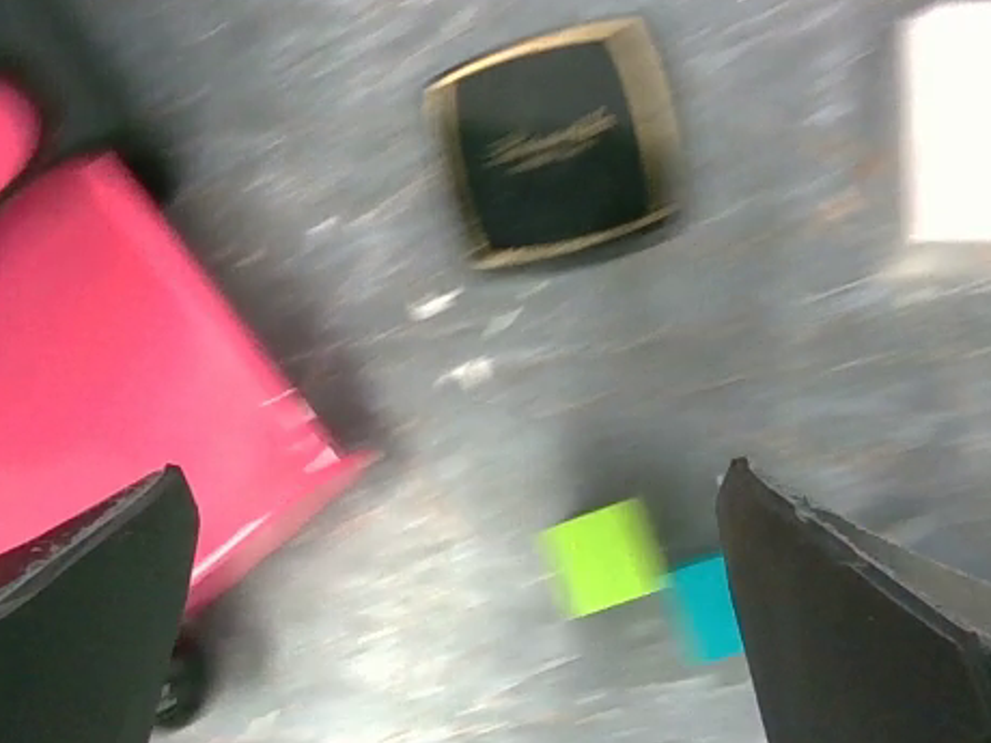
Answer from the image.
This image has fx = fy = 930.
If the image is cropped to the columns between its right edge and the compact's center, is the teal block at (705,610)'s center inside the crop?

Yes

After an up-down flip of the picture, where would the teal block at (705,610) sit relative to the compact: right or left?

Right

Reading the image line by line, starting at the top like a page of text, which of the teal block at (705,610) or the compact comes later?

The teal block

